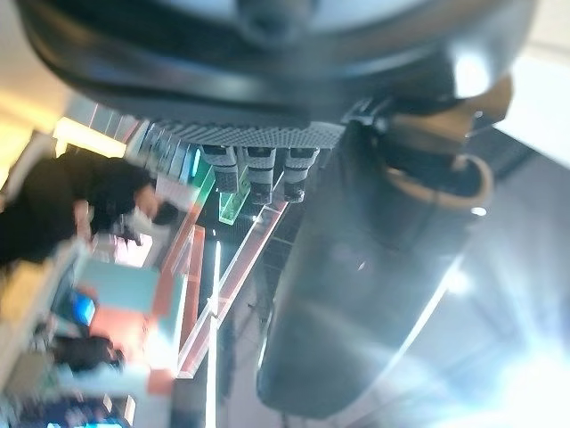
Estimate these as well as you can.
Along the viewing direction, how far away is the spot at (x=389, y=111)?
2.1 inches.
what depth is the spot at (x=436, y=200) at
2.0 inches.
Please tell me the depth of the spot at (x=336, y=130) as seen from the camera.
2.9 inches.
